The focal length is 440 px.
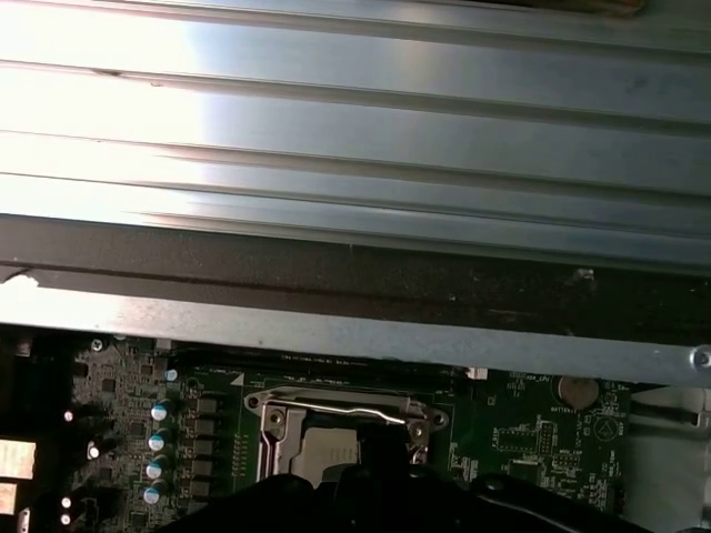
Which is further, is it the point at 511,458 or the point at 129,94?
the point at 129,94

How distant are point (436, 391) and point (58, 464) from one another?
0.627ft

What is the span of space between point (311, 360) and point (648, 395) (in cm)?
18.3

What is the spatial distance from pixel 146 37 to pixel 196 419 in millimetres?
212

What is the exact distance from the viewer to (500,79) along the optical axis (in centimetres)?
24.2

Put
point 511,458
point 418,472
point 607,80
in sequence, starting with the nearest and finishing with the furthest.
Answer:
point 418,472
point 511,458
point 607,80

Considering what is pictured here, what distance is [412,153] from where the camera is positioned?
24.5 centimetres

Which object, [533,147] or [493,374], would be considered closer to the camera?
[493,374]

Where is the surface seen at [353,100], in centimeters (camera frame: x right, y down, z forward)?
(-0.1, -9.6, 24.4)

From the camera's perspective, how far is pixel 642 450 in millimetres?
234

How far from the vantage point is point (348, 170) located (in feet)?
0.816

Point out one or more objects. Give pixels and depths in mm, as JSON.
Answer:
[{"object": "lever rod", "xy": [347, 410], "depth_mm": 218}]

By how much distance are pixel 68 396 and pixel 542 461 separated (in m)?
0.244

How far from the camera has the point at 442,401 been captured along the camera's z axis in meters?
0.221

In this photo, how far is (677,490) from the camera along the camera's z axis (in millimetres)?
233

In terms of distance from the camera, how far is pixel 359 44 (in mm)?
244

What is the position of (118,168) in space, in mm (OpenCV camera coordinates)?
(-137, -60, 251)

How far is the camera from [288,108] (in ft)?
0.805
